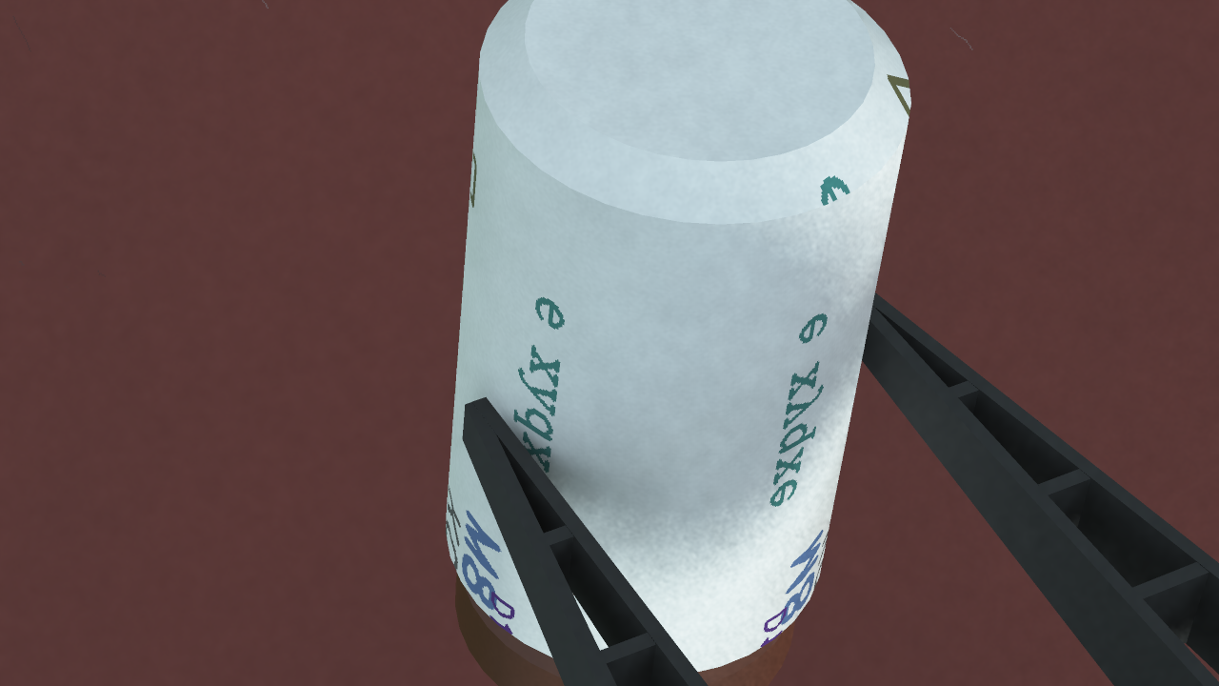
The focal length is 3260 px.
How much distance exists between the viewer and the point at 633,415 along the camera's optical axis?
18.42 inches

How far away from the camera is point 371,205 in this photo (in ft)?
2.62

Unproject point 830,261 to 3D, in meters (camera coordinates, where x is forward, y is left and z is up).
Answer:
(0.456, -0.031, 0.011)

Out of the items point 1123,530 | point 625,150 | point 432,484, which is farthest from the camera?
point 432,484

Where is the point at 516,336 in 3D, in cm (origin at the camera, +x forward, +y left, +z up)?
(47.0, 1.3, 0.1)

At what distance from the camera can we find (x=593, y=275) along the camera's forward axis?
45.2 cm

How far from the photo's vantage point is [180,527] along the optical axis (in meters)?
0.79

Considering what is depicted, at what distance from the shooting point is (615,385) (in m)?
0.46

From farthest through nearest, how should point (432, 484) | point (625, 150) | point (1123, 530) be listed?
point (432, 484), point (1123, 530), point (625, 150)

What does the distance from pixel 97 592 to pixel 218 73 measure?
131 millimetres

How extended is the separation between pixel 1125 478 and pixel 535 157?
37.0 centimetres

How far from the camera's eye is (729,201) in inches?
17.38

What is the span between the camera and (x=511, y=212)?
45.7 cm

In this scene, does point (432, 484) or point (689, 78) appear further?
point (432, 484)

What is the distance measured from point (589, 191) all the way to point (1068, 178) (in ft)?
1.23

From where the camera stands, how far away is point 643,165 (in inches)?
17.39

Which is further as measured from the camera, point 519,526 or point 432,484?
point 432,484

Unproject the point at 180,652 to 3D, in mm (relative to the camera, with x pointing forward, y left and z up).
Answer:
(780, 103, -74)

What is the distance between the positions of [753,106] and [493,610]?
0.10m

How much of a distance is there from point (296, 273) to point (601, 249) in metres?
0.36

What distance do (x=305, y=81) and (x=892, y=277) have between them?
0.15m

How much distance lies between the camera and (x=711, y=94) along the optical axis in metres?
0.45

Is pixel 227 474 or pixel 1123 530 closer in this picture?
pixel 1123 530
